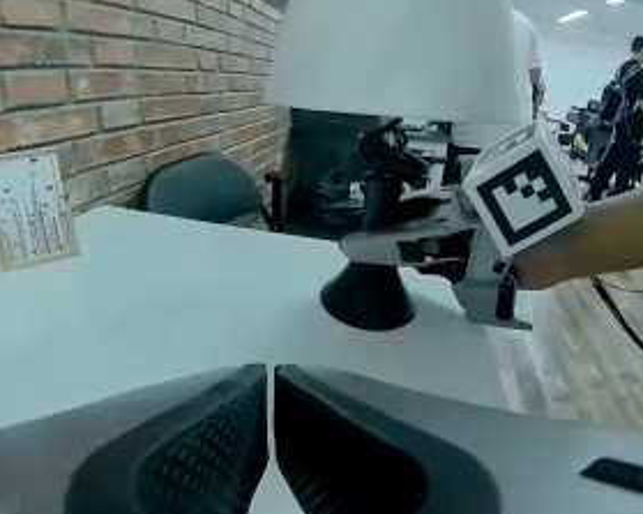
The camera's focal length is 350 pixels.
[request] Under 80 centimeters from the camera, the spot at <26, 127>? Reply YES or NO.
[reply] YES
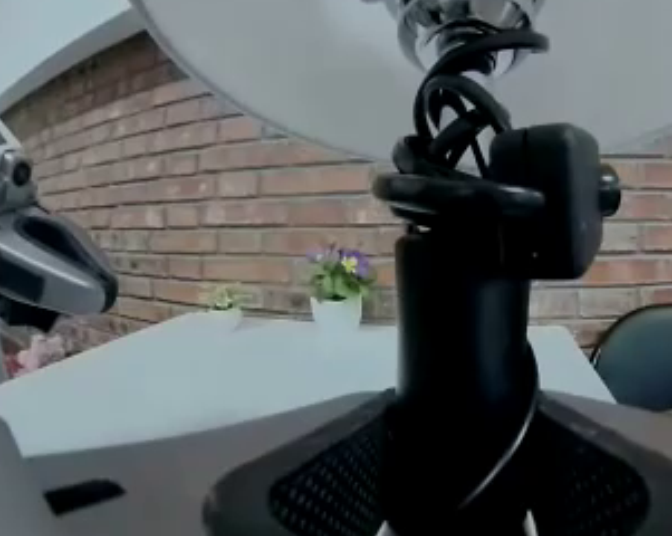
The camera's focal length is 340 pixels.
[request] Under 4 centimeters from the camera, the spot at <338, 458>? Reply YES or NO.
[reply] NO
